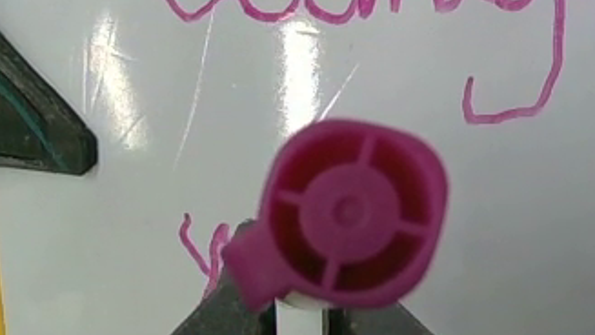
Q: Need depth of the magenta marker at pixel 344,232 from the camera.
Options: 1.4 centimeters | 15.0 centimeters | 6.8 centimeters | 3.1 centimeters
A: 6.8 centimeters
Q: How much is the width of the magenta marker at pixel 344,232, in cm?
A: 1.8 centimeters.
